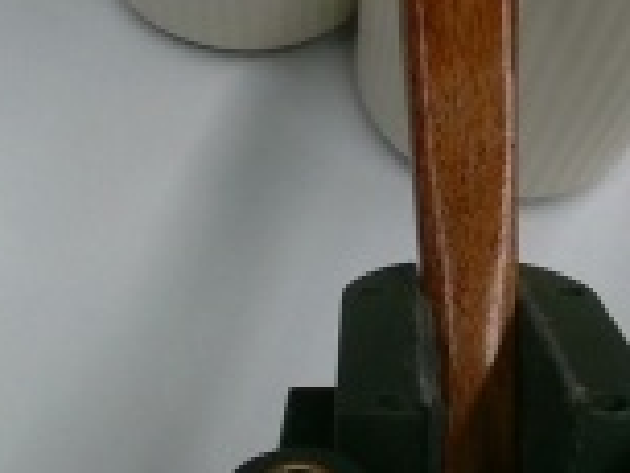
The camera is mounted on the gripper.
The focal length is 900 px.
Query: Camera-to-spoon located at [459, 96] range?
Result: Around 9.5 cm.
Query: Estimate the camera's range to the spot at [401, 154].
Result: Around 25.3 cm.
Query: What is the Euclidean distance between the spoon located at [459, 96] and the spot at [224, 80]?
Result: Around 17.7 cm.
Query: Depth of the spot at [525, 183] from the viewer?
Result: Around 23.7 cm.
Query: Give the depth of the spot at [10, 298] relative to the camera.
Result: Around 23.0 cm.
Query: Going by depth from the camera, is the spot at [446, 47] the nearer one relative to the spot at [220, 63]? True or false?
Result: True.
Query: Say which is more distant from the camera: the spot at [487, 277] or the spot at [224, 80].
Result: The spot at [224, 80].
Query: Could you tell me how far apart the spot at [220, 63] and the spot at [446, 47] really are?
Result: Around 18.1 cm.
